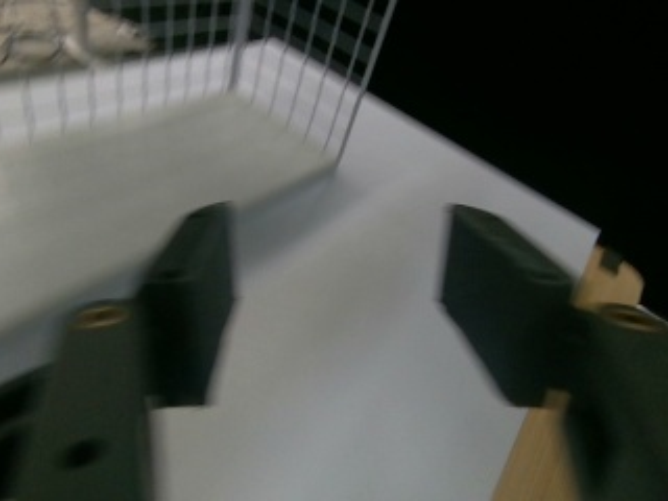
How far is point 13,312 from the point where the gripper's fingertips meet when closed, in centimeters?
21.6

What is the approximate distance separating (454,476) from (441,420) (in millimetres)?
33

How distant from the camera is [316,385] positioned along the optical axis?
27.4cm

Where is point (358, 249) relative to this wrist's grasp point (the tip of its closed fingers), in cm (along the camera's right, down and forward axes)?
(1.6, -0.3, 26.5)

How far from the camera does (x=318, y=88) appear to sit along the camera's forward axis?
0.564 meters

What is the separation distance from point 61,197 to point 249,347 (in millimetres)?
168

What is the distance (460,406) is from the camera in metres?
0.295

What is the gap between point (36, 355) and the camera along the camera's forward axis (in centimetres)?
23.4

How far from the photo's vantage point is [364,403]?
0.902 feet

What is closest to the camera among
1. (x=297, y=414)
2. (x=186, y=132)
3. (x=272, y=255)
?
(x=297, y=414)

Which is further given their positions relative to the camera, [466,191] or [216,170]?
[466,191]

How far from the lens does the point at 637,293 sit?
0.487 m

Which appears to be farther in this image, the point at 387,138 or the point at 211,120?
the point at 387,138

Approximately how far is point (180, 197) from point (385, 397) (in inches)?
8.08

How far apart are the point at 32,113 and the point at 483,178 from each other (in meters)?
0.461

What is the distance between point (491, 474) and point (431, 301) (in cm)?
13.0

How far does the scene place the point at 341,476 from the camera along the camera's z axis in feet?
0.784

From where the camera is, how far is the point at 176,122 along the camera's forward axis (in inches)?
16.17

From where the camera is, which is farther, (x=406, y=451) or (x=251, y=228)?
(x=251, y=228)

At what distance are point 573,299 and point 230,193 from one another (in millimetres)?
307

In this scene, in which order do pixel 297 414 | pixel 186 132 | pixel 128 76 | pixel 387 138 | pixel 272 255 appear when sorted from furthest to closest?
pixel 387 138
pixel 128 76
pixel 186 132
pixel 272 255
pixel 297 414

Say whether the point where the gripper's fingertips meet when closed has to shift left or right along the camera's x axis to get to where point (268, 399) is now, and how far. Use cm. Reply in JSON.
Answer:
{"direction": "left", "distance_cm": 4.2}

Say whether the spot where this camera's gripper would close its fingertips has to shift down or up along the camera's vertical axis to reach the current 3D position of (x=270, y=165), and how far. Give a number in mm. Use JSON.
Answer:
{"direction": "up", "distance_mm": 77}

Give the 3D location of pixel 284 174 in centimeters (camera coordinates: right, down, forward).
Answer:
(-4.4, -6.7, 39.8)

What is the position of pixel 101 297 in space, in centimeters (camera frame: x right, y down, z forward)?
(-14.2, 2.9, 26.9)

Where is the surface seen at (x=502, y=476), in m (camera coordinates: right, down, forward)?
(0.105, 0.142, 0.289)

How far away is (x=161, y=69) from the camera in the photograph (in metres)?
0.500
